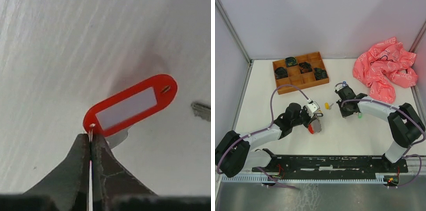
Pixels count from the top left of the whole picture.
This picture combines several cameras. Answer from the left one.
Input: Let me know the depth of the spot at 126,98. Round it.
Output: 0.14 metres
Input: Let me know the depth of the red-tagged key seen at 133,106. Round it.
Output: 0.14 metres
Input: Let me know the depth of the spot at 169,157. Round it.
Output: 0.18 metres
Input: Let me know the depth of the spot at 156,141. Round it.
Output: 0.18 metres
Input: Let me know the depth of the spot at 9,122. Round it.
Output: 0.17 metres
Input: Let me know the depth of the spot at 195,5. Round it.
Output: 0.15 metres
